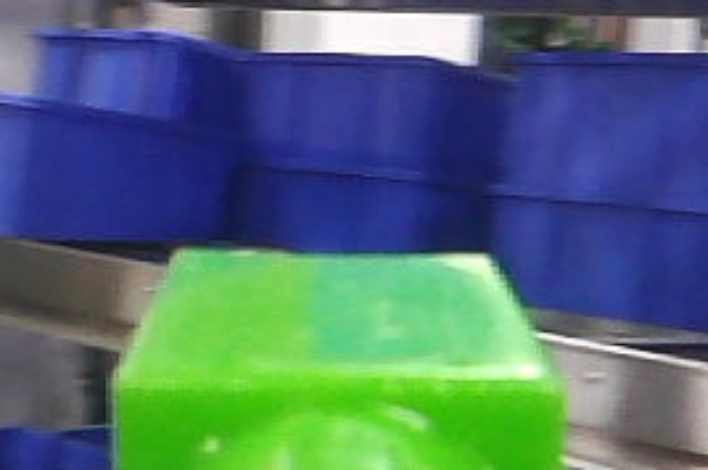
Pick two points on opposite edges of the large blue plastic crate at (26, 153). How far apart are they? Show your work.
Actual size: about 16.8 cm
Opposite edges: (15, 234), (35, 98)
Size in pixels = sqrt((35 - 15)^2 + (234 - 98)^2) = 137 px
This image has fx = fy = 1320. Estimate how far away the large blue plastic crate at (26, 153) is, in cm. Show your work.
Depth = focal length * actual size / size in pixels = 1320 * 16.8 / 137 = 161.9 cm
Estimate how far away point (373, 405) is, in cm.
9.2
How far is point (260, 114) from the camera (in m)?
1.86
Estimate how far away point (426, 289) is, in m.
0.11
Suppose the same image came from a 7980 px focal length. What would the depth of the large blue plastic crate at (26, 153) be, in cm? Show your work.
Depth = focal length * actual size / size in pixels = 7980 * 16.8 / 137 = 978.6 cm
